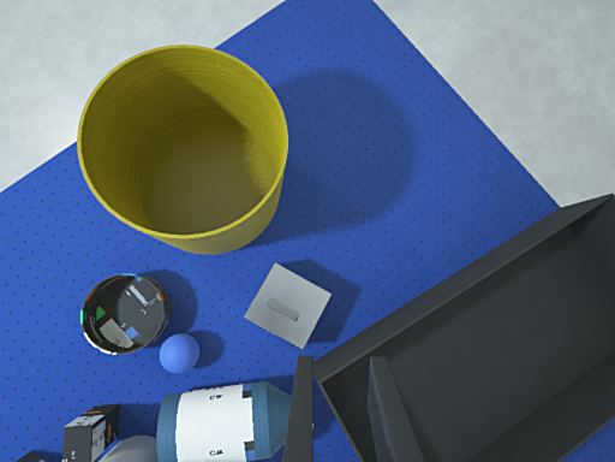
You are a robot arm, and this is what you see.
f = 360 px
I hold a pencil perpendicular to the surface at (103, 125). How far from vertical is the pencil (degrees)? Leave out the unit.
90
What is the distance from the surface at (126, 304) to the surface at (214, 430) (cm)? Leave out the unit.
15
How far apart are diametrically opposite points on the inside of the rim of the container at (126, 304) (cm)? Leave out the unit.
7
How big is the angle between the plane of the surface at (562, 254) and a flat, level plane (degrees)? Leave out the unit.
0
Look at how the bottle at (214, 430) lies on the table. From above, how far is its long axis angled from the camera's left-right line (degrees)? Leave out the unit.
6
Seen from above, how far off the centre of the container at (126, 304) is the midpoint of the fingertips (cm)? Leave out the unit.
15
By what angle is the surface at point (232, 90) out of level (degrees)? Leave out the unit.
90
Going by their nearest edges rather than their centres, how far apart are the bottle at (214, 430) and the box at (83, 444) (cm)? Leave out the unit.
5
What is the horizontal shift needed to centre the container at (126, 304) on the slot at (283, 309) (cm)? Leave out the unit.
15
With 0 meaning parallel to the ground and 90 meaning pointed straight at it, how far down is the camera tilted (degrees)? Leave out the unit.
79
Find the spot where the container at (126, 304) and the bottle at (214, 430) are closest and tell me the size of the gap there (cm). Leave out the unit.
5
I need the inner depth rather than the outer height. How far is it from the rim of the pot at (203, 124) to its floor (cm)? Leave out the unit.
12
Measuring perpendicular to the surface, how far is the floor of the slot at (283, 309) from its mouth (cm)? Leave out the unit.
1
